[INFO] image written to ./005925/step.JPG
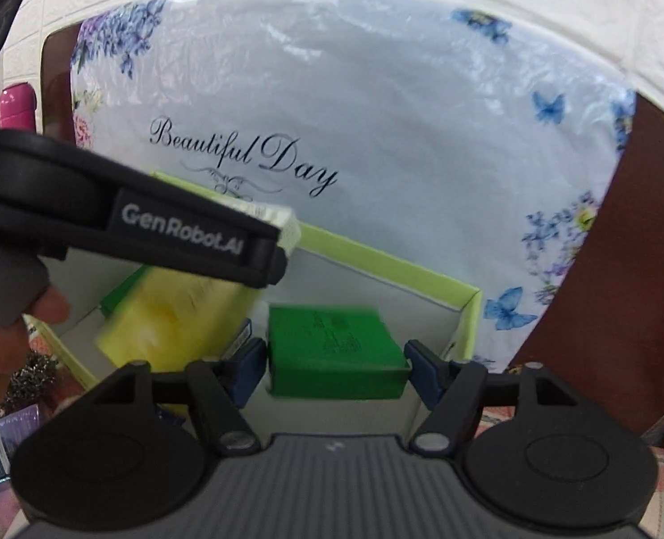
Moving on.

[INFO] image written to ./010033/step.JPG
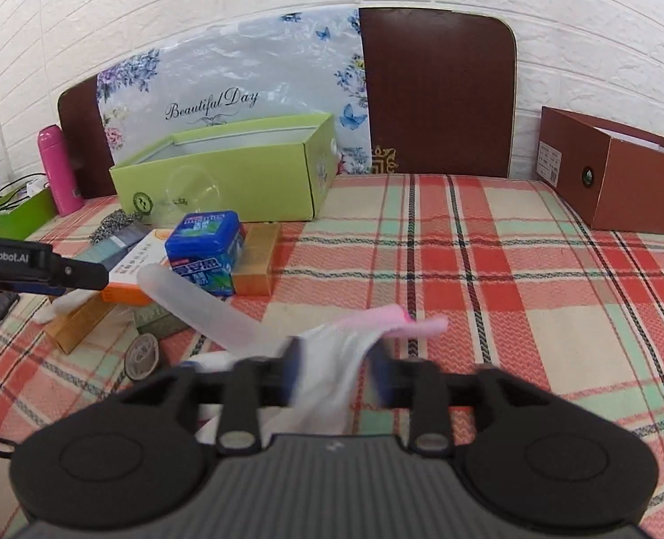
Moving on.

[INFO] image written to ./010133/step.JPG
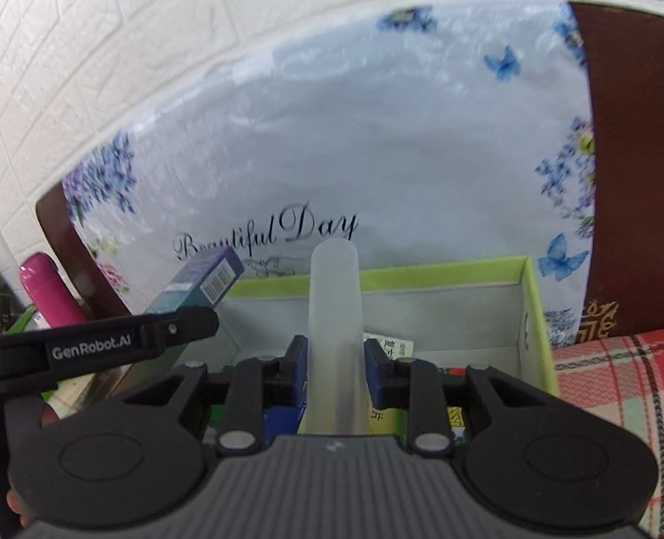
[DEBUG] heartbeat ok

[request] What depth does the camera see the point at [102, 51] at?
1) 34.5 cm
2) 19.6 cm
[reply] 2) 19.6 cm
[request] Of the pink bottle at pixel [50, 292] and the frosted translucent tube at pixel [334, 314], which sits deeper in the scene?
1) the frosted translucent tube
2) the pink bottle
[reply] 2) the pink bottle
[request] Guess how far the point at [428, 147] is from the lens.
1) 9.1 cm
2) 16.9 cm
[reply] 2) 16.9 cm
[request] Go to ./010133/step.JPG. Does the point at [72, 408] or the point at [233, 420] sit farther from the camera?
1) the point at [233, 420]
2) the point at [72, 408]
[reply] 2) the point at [72, 408]
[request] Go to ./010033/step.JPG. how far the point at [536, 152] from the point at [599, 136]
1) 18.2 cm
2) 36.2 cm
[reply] 1) 18.2 cm
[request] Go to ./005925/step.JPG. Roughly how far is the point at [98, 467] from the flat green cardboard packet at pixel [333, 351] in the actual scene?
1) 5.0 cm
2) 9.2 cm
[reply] 2) 9.2 cm
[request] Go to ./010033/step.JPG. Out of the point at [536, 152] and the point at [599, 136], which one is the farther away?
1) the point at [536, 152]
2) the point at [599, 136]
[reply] 1) the point at [536, 152]
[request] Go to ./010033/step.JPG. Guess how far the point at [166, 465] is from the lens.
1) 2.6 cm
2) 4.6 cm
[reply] 2) 4.6 cm
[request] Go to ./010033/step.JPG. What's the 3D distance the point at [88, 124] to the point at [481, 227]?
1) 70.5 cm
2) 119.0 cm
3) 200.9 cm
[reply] 1) 70.5 cm
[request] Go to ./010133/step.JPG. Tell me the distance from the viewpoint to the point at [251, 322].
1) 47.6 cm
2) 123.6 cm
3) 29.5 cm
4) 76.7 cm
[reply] 3) 29.5 cm
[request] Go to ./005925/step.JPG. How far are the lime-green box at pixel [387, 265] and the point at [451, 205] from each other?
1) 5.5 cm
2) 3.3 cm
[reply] 1) 5.5 cm
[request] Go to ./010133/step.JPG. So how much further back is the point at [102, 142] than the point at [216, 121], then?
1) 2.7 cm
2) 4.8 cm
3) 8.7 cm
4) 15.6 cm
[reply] 2) 4.8 cm
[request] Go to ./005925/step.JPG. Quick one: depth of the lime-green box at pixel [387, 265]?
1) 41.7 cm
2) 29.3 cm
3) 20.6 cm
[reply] 3) 20.6 cm
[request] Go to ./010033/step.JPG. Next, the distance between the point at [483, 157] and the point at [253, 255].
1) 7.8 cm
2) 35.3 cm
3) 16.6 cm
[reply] 2) 35.3 cm
